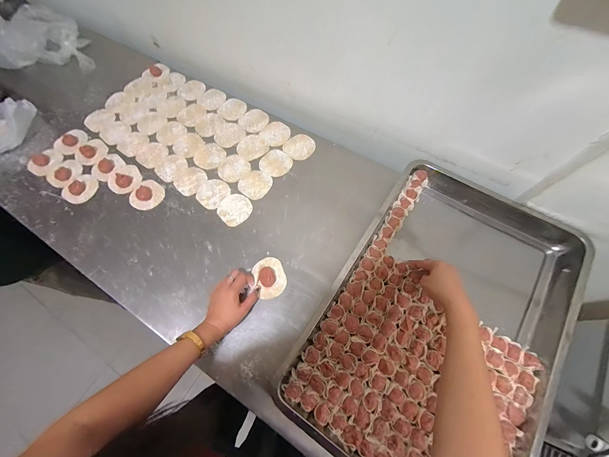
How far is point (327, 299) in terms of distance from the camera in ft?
1.596

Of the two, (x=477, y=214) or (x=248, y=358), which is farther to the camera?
(x=477, y=214)

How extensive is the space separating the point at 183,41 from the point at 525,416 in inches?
52.20

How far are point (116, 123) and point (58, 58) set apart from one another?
1.207 ft

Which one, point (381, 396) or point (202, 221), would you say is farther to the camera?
point (202, 221)

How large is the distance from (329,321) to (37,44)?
48.66 inches

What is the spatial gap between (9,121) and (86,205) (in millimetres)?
335

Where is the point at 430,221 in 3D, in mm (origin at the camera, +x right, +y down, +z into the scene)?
(348, -21, 710)

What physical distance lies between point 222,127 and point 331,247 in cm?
46.5

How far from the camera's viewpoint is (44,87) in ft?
2.616

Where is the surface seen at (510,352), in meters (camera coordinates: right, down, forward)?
(0.364, 0.219, 0.454)

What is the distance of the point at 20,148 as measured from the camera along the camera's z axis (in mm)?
735

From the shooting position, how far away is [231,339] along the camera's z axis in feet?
1.664

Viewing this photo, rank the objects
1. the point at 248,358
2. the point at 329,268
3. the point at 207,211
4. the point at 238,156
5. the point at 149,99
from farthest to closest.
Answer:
the point at 149,99, the point at 238,156, the point at 207,211, the point at 329,268, the point at 248,358

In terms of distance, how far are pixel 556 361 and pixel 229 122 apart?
2.904 feet

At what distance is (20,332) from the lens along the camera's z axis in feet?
4.182

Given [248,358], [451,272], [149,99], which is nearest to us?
[451,272]

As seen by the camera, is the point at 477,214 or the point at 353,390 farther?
the point at 477,214

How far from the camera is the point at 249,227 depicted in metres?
0.603

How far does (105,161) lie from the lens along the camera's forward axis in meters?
0.686

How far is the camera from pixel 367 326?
481 millimetres

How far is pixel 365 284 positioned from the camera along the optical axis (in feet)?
1.682

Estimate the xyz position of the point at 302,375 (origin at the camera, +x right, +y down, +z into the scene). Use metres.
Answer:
(-0.004, 0.257, 0.450)
